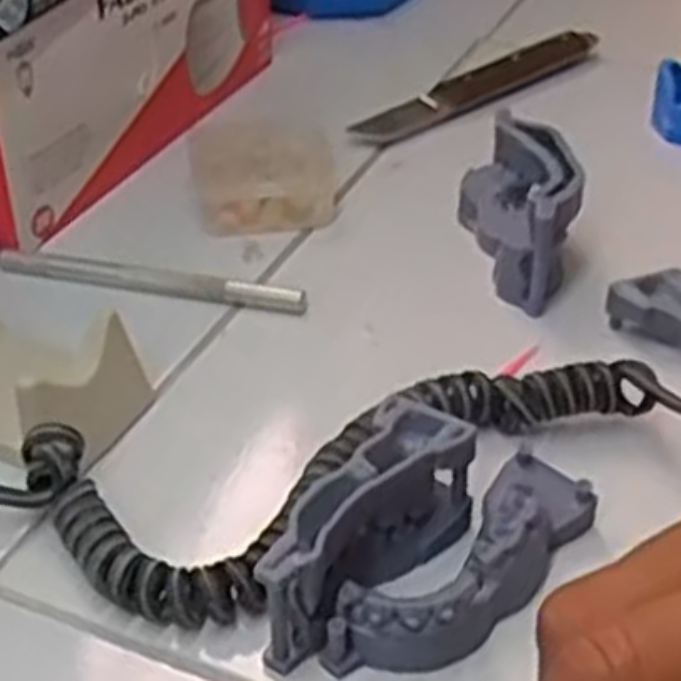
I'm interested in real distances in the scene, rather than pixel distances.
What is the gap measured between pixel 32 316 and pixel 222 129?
107mm

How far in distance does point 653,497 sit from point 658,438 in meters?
0.03

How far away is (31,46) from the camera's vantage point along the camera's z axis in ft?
1.38

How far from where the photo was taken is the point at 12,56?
0.42 meters

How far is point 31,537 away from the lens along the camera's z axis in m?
0.34

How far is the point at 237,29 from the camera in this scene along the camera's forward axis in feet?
1.78

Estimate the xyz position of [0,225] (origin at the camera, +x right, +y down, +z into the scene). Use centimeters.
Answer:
(-12.5, -4.2, 44.6)

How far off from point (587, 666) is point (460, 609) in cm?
8.3

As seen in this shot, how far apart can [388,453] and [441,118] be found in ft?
0.81

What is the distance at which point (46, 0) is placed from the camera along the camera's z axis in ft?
1.36

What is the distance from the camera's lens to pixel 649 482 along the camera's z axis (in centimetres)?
35.8

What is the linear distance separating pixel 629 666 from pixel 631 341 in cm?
20.8

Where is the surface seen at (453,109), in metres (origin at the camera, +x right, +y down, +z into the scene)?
(0.049, -0.101, 0.539)

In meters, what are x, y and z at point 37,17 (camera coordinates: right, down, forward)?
(-0.104, -0.110, 0.418)

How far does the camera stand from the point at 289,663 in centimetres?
30.5

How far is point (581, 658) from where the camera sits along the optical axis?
8.67 inches

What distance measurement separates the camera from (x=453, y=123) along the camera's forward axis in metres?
0.53
